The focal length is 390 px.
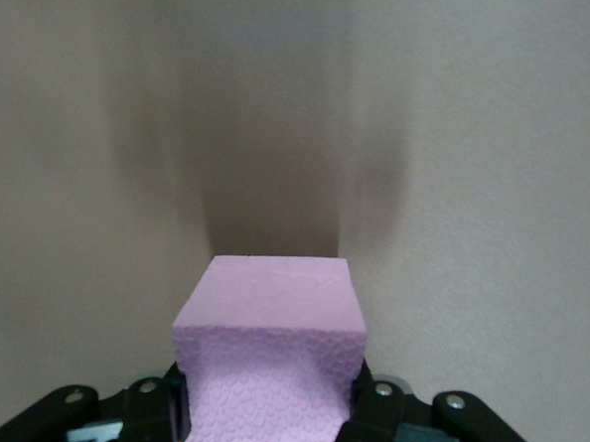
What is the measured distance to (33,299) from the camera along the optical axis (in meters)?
0.237

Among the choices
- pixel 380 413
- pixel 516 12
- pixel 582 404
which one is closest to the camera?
pixel 380 413

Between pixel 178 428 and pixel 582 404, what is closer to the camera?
pixel 178 428

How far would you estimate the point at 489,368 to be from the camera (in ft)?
0.635

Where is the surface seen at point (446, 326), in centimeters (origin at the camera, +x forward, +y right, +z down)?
(19.2, 7.6, 5.3)

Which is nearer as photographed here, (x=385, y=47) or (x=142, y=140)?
(x=385, y=47)

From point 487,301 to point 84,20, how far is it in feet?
0.787

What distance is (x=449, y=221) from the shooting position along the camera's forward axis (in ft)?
0.589

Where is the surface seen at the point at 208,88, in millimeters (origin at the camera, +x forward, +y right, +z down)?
(185, -42, -64)

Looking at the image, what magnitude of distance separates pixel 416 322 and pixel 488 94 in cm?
11.2

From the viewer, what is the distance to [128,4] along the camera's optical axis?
182 millimetres

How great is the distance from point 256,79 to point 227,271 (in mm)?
90

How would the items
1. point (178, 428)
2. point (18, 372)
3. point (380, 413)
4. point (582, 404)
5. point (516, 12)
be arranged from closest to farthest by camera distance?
point (380, 413)
point (178, 428)
point (516, 12)
point (582, 404)
point (18, 372)

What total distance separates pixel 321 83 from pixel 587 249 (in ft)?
0.467

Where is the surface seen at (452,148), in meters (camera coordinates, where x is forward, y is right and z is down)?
(0.171, 0.071, -0.033)

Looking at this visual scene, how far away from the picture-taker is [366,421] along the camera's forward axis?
9.4cm

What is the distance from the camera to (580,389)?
18.7cm

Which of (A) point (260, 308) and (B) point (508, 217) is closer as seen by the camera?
(A) point (260, 308)

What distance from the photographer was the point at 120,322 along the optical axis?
22.9 cm

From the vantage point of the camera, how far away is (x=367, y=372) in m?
0.127

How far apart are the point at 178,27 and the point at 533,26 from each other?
155 mm

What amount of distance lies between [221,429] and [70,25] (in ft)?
0.648

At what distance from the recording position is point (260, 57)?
0.177 meters
